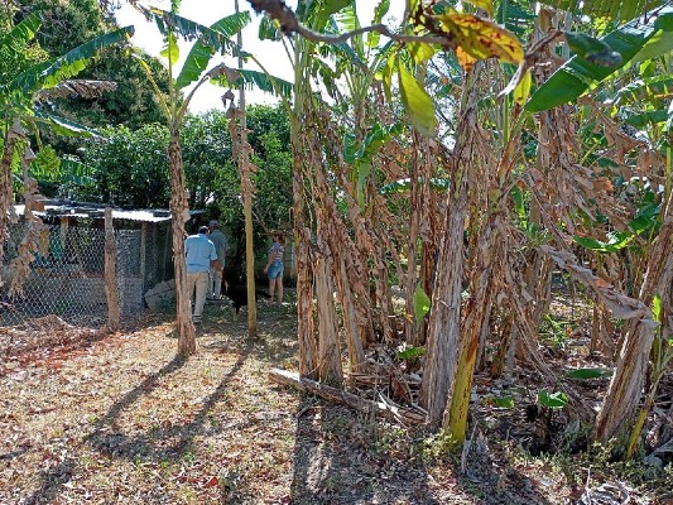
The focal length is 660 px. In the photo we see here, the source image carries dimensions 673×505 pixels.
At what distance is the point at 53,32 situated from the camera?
601 inches

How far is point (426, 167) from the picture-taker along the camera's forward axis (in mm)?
5640

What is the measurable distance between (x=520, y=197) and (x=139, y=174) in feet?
33.9

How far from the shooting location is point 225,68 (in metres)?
6.05

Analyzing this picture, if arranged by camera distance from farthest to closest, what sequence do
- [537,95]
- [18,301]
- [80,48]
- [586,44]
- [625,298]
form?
[18,301] > [80,48] > [625,298] > [537,95] > [586,44]

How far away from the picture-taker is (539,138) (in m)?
4.24

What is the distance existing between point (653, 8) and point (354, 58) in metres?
1.92

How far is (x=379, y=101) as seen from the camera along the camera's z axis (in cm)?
675

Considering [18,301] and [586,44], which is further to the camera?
[18,301]

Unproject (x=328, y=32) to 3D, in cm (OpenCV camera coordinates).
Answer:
(-8, -230, 688)

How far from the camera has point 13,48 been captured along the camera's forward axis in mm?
7762

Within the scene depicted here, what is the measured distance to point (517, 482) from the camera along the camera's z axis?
162 inches

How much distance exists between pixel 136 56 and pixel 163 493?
17.6 ft

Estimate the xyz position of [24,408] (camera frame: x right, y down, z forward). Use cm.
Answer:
(-257, 128, 535)

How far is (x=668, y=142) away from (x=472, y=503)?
2731 millimetres

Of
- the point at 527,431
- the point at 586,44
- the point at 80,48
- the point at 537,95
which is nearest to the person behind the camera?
the point at 586,44

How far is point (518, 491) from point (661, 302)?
146 centimetres

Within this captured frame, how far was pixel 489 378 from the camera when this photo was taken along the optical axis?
656 centimetres

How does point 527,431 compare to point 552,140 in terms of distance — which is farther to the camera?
point 527,431

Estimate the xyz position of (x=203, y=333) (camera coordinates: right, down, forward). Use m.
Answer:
(-1.90, 1.16, 9.38)

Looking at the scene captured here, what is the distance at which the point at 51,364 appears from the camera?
686 centimetres

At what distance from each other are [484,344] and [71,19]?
12826 mm

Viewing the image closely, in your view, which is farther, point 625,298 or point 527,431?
point 527,431
